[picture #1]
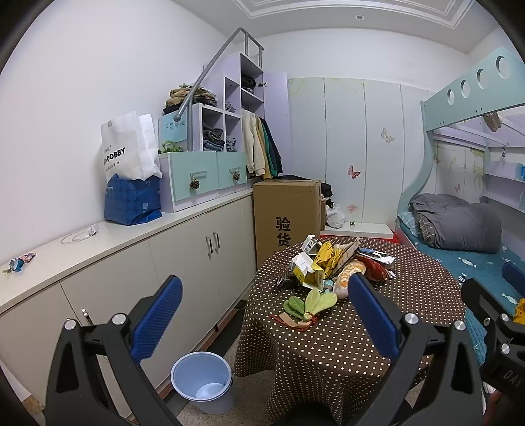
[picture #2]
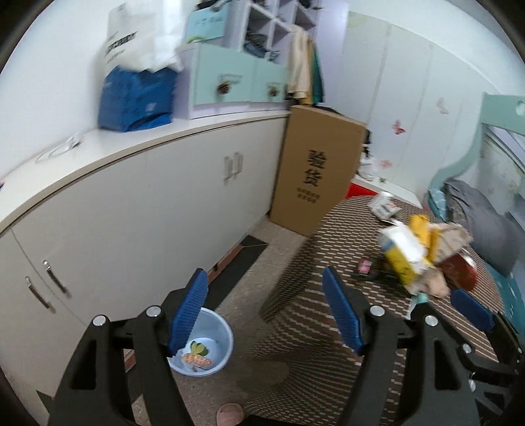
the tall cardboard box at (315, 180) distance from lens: 117 centimeters
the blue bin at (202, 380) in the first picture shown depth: 68 centimeters
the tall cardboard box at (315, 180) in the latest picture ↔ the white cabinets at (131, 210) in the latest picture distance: 100 centimeters
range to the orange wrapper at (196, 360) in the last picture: 61 centimeters
